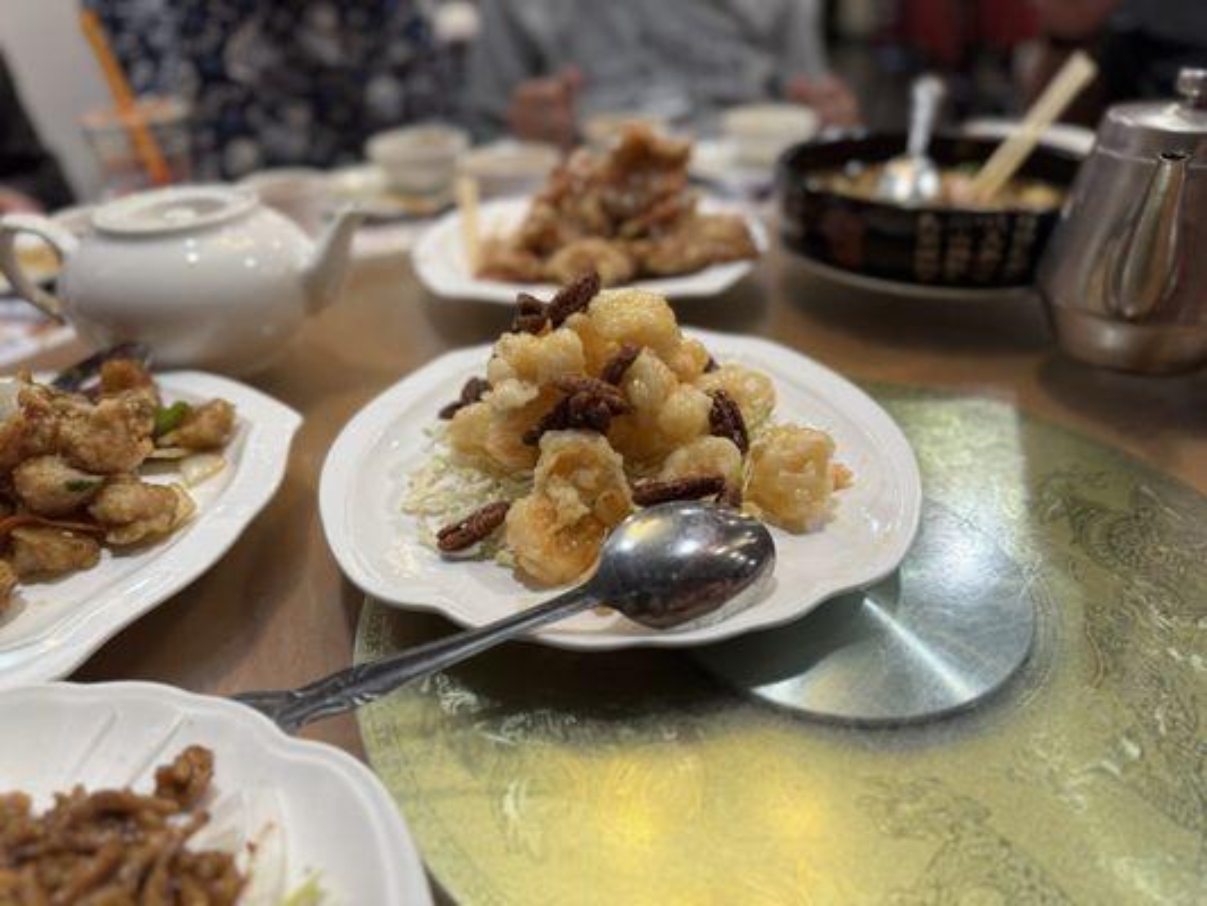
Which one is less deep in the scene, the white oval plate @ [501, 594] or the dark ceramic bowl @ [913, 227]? white oval plate
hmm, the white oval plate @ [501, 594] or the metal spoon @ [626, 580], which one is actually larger white oval plate
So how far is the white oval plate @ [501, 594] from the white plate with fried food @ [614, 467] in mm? 79
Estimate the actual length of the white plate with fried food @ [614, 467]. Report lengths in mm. 284
